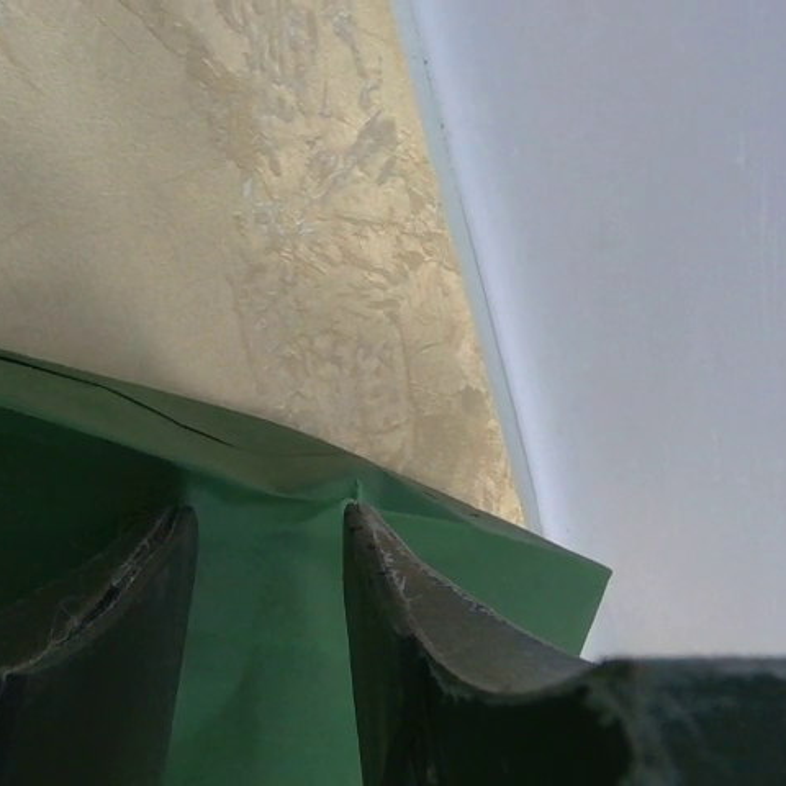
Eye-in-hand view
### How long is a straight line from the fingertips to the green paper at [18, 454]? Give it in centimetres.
5.1

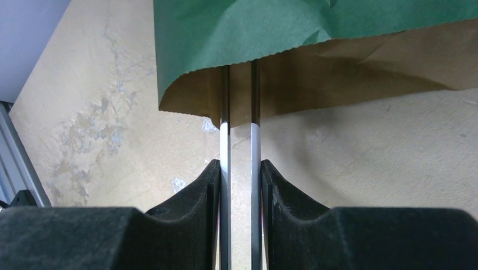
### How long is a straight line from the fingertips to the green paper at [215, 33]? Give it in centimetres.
7.6

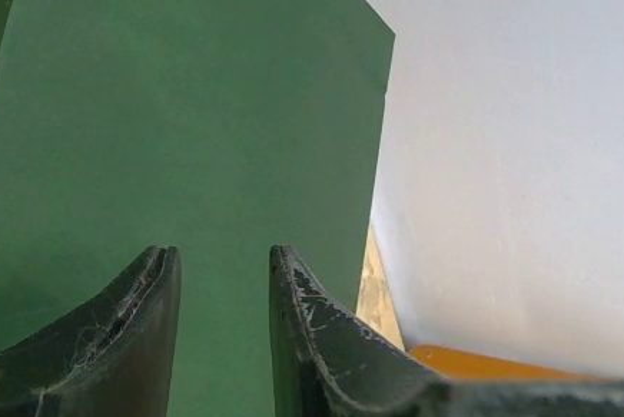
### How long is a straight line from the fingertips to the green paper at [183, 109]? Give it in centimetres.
8.1

